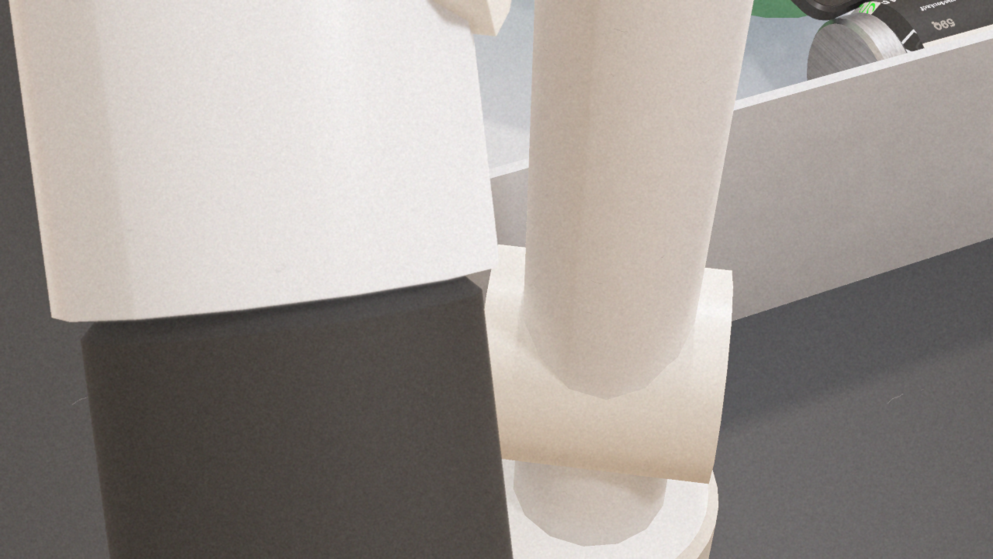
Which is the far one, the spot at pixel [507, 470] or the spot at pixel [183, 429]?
The spot at pixel [507, 470] lies farther out.
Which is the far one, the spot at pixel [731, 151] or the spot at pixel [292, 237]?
The spot at pixel [731, 151] lies farther out.
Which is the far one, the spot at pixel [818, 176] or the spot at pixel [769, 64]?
The spot at pixel [769, 64] lies farther out.
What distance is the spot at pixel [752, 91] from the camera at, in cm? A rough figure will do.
Its depth is about 81 cm.
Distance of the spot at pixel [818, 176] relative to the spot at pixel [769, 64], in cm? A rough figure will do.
It comes to 17 cm.
